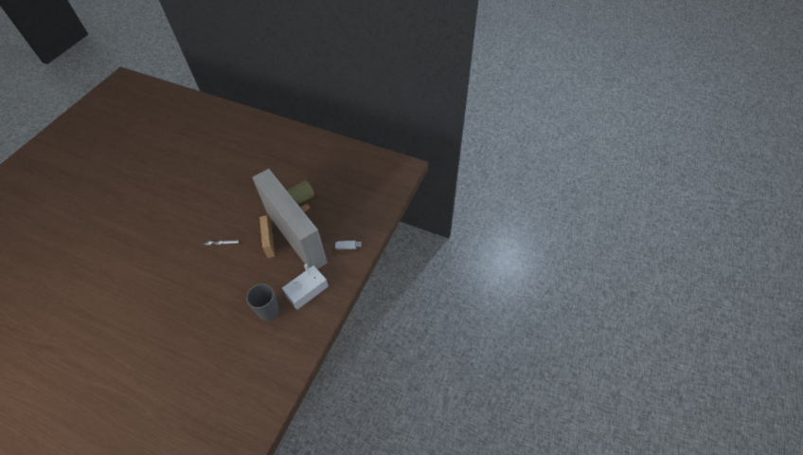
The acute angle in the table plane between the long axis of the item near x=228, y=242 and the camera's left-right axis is 3°.
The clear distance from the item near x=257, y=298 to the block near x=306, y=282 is 0.8 in.
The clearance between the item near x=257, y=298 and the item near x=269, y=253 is 3.9 in.
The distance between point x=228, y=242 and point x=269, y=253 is 3.9 in.
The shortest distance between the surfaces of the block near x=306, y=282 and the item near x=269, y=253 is 3.4 in.
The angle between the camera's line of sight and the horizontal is 55°.
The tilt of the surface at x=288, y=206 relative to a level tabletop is 0°.
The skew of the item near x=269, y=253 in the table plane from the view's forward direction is 13°.
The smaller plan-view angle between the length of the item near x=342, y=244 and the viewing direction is 89°.
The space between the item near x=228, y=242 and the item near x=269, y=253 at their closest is 2.1 in.
